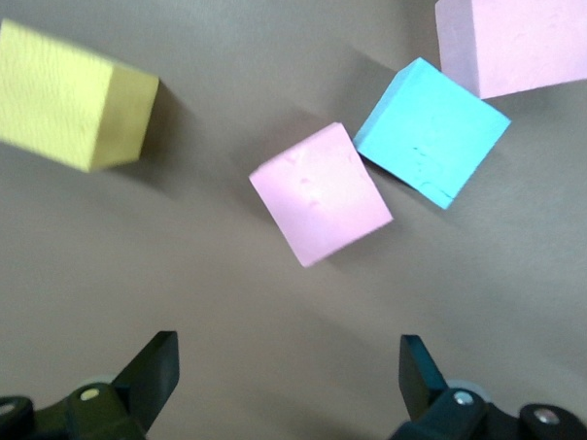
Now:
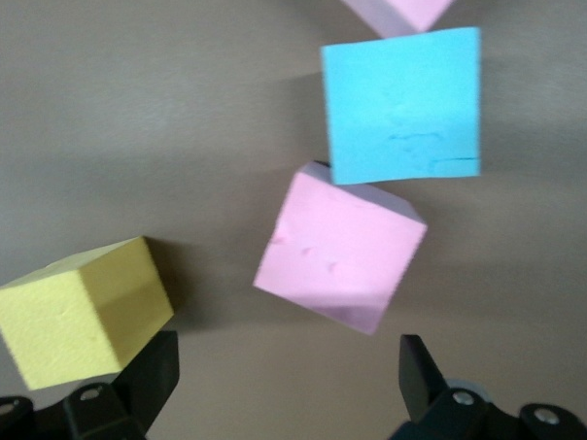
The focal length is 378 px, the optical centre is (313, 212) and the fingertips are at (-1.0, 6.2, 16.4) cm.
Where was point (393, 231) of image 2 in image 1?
[369, 207]
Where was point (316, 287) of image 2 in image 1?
[292, 211]
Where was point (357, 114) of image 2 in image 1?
[407, 116]
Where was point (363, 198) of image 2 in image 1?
[368, 173]
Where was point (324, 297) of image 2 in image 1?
[292, 221]
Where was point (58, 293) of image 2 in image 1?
[79, 74]
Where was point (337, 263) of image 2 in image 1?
[319, 203]
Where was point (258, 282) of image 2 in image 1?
[252, 178]
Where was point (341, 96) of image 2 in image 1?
[405, 97]
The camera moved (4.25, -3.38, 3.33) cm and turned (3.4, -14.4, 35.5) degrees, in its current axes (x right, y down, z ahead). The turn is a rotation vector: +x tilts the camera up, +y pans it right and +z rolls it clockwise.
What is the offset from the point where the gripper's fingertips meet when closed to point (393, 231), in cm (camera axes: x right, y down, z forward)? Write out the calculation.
Same point in image 1: (369, 207)
Lens distortion: small
Without the rotation = (369, 207) rotated by (-3.4, 14.4, -35.5) degrees = (458, 165)
Disparity in y = 165 - 231 = -66 px
Pixels from centre = 165 - 212 = -47 px
Depth = (focal length * move down - pixels from centre * move ahead) / disparity = (378 * (-3.38) - (-47) * 3.33) / (-66) = (-1277.64 - (-156.51)) / (-66) = -1121.13 / (-66) = 17.0 cm
Right of the camera = (x - centre x) * depth / focal length = (393 - 313) * 17.0 / 378 = 3.6 cm
Down from the camera = (y - centre y) * depth / focal length = (231 - 212) * 17.0 / 378 = 0.9 cm
Offset = (right, down, depth) - fingertips = (3.6, 0.9, 17.0) - (-1.0, 6.2, 16.4) = (4.6, -5.3, 0.6) cm
Between the fingers? no
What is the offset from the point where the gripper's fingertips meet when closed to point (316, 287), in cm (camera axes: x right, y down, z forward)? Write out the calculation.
Same point in image 1: (292, 211)
Lens distortion: small
Without the rotation = (292, 211) rotated by (-3.4, 14.4, -35.5) degrees = (392, 216)
Disparity in x = 392 - 316 = 76 px
Pixels from centre = 392 - 313 = 79 px
Depth = (focal length * move right - pixels from centre * move ahead) / disparity = (378 * 4.25 - 79 * 3.33) / 76 = (1606.5 - 263.07) / 76 = 1343.43 / 76 = 17.7 cm
Right of the camera = (x - centre x) * depth / focal length = (316 - 313) * 17.7 / 378 = 0.1 cm
Down from the camera = (y - centre y) * depth / focal length = (287 - 212) * 17.7 / 378 = 3.5 cm
Offset = (right, down, depth) - fingertips = (0.1, 3.5, 17.7) - (-1.0, 6.2, 16.4) = (1.1, -2.7, 1.3) cm
Between the fingers? no
